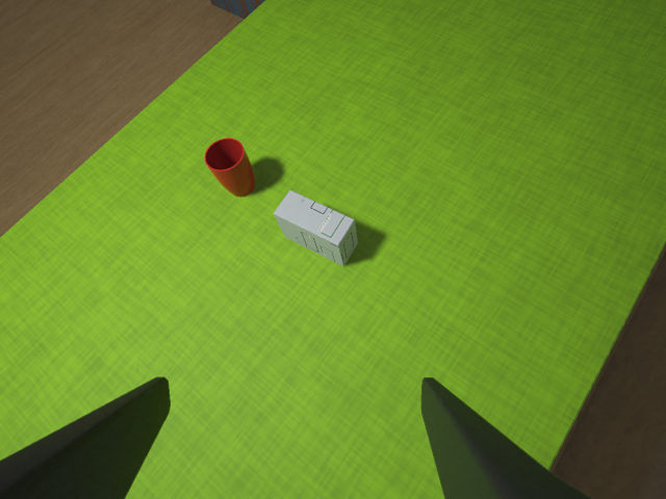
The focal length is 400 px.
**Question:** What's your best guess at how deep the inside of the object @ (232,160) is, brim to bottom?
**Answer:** 5.8 cm

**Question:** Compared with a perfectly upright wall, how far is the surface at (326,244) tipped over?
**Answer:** 1 degree

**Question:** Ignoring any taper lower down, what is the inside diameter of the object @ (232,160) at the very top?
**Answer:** 4.2 cm

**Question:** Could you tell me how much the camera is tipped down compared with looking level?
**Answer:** 65 degrees

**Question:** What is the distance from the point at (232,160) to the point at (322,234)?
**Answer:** 16.8 cm

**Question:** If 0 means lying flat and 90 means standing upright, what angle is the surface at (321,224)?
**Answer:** 0 degrees

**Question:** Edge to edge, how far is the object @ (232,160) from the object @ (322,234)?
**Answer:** 6.5 cm

